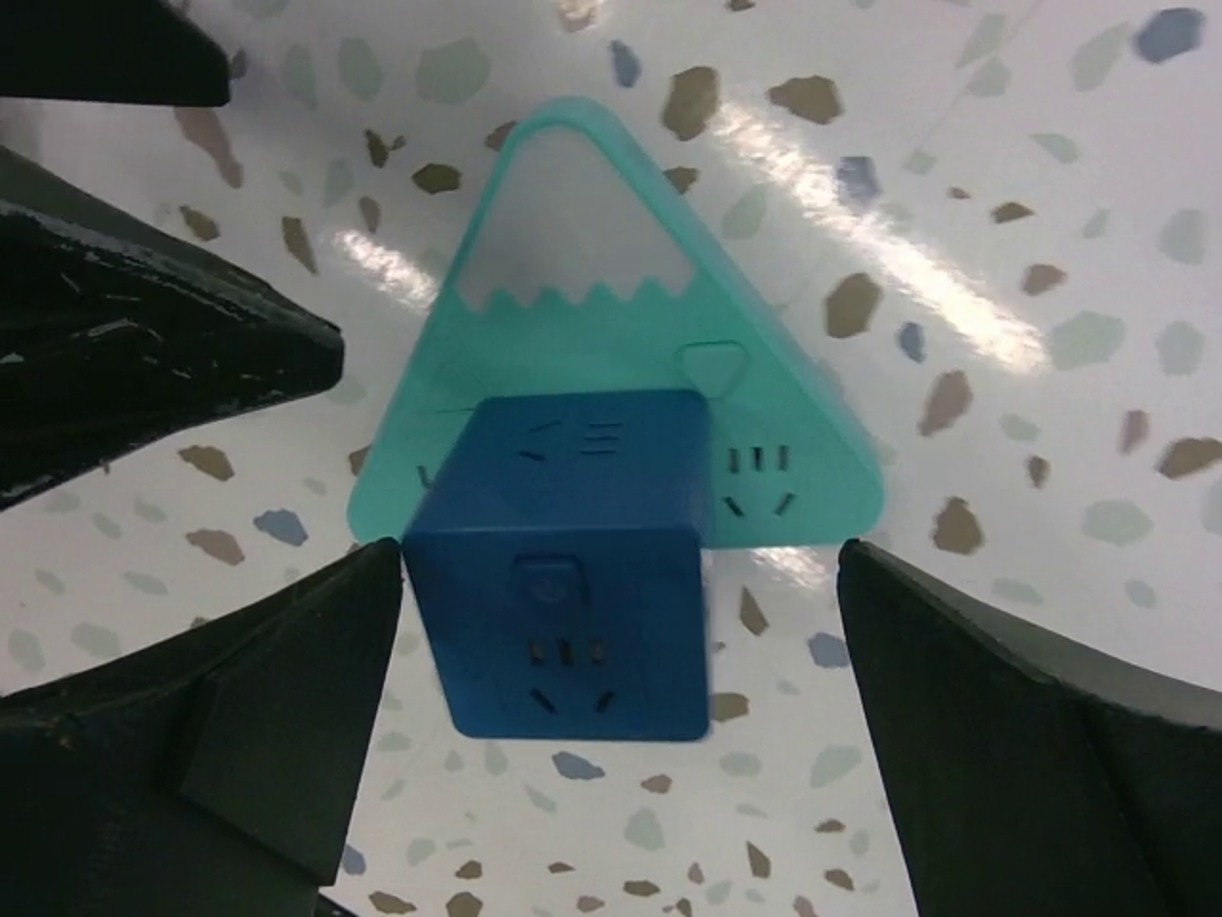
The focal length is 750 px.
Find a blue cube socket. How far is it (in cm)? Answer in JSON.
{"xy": [558, 533], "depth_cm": 13.9}
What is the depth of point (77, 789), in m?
0.063
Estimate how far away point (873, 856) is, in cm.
27.6
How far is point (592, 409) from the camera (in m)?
0.179
